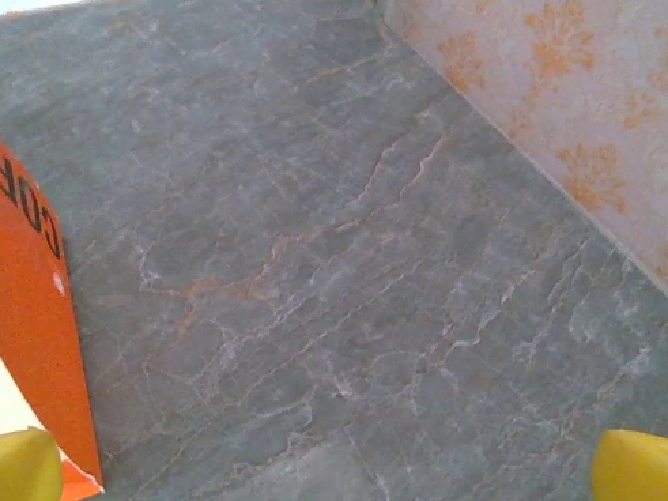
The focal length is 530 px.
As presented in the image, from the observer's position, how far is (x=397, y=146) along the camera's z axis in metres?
0.314

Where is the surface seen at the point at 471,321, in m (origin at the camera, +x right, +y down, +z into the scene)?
(0.063, 0.033, 0.246)

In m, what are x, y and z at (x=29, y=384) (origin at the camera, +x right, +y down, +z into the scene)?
(-0.089, 0.039, 0.152)

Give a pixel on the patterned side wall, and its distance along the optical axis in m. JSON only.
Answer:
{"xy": [619, 98], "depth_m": 0.315}

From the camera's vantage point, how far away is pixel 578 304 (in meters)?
0.258

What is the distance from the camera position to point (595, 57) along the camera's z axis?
321 millimetres

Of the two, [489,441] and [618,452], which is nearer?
[618,452]

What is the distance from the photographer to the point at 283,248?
10.29 inches

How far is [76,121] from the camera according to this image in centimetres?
30.3

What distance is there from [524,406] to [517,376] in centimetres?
1.3

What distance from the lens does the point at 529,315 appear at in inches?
9.89

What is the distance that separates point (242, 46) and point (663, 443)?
0.345 metres

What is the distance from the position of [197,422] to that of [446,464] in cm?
9.8

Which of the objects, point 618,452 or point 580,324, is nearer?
point 618,452

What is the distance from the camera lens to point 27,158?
0.282m

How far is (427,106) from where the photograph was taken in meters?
0.340

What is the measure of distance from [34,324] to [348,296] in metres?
0.130

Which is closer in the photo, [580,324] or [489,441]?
[489,441]
